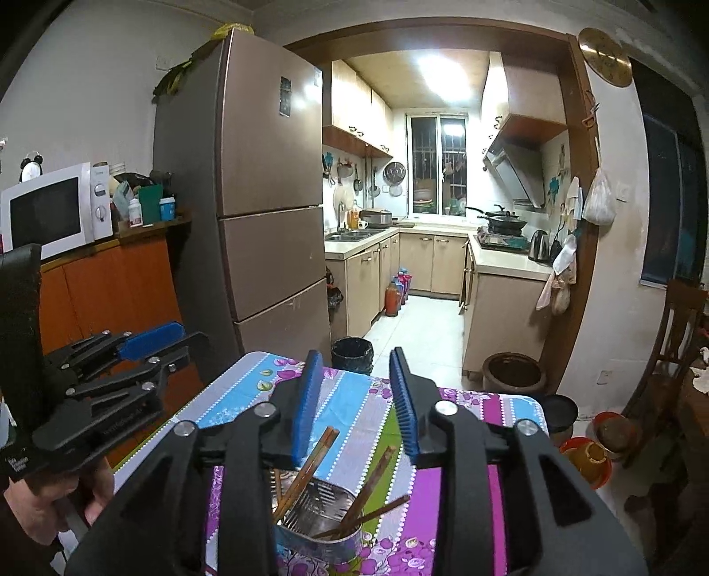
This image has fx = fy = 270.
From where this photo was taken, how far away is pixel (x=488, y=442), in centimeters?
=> Somewhere near 6.0 centimeters.
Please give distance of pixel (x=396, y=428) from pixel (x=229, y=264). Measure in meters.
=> Around 0.661 meters, point to point.
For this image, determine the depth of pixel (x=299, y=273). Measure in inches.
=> I'd estimate 43.7 inches.
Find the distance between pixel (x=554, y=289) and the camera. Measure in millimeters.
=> The depth is 1112 millimeters.
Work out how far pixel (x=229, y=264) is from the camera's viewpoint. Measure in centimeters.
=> Depth: 78.0 centimeters.
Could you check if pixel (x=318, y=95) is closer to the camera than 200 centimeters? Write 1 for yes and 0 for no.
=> 1
